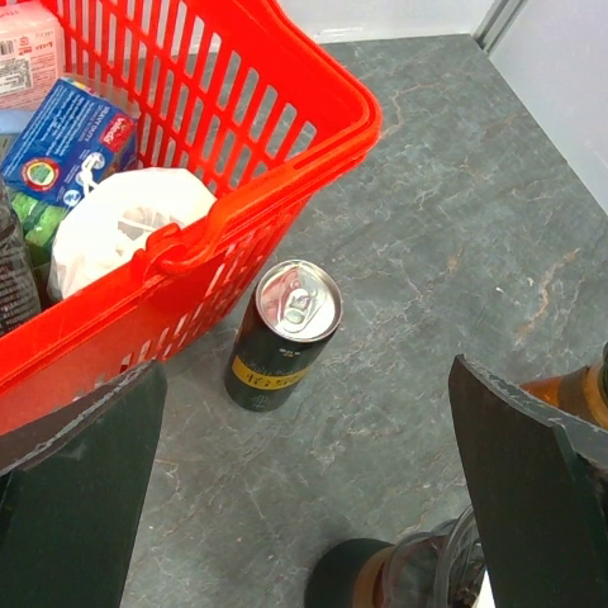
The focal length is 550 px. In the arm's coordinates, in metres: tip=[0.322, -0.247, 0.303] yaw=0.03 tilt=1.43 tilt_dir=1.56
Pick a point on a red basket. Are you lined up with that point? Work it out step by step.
Red basket: at (288, 139)
Spot straight below the gripper: (197, 534)
Offset right in the image ≈ 0.014 m
Offset up in the image ≈ 0.193 m
Image right, in the arm's axes = (cos(yaw), sin(yaw)) = (cos(0.03), sin(0.03)) = (1.000, 0.030)
Image up, in the arm's axes = (-sin(yaw), cos(yaw)) = (-0.030, 1.000)
Move = offset right × image right + offset up × image up = 0.014 × (1.000, 0.030) + 0.193 × (-0.030, 1.000) = (0.008, 0.193) m
New position = tip + move = (0.322, -0.247) + (0.008, 0.193) = (0.330, -0.054) m
Distance to move = √(0.008² + 0.193²) = 0.193 m
Lined up (within 0.02 m)? 0.193 ≥ 0.02, so no
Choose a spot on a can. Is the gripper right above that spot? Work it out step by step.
Can: at (291, 319)
Spot straight below the gripper: (197, 534)
Offset right in the image ≈ 0.030 m
Offset up in the image ≈ 0.098 m
Image right, in the arm's axes = (cos(yaw), sin(yaw)) = (cos(0.03), sin(0.03)) = (1.000, 0.030)
Image up, in the arm's axes = (-sin(yaw), cos(yaw)) = (-0.030, 1.000)
Move = offset right × image right + offset up × image up = 0.030 × (1.000, 0.030) + 0.098 × (-0.030, 1.000) = (0.027, 0.099) m
New position = tip + move = (0.322, -0.247) + (0.027, 0.099) = (0.349, -0.148) m
Distance to move = √(0.027² + 0.099²) = 0.103 m
Lined up (within 0.02 m)? 0.103 ≥ 0.02, so no
